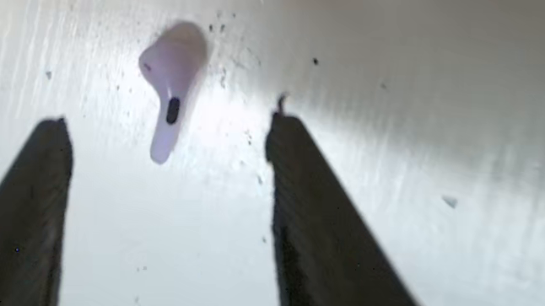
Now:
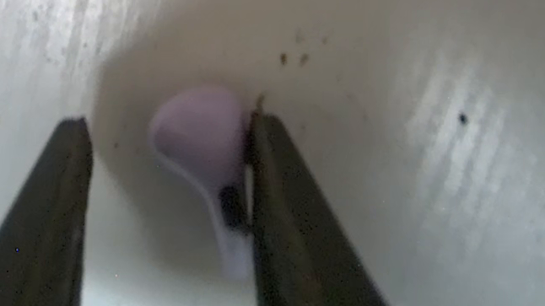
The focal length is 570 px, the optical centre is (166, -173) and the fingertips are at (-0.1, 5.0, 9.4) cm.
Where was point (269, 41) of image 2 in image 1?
[203, 18]
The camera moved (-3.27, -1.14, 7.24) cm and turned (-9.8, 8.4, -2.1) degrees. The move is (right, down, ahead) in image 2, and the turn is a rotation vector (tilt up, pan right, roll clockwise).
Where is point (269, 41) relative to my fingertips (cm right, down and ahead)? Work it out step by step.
Same point in image 1: (203, 18)
Lens distortion: small
Corrected for the turn = (203, 18) rotated by (9.8, -8.4, 2.1) degrees = (114, -86)
Parallax in x = 114 - 269 = -155 px
Pixels from centre = 114 - 166 = -52 px
Depth = (focal length * move right - pixels from centre * move ahead) / parallax = (570 * (-3.27) - (-52) * 7.24) / (-155) = (-1863.9 - (-376.48)) / (-155) = -1487.42 / (-155) = 9.6 cm
Right of the camera ≈ 1.7 cm
Down from the camera ≈ 3.4 cm
From the fingertips = (right, down, depth) - fingertips = (1.7, 3.4, 9.6) - (-0.1, 5.0, 9.4) = (1.8, -1.6, 0.2) cm
Between the fingers? maybe
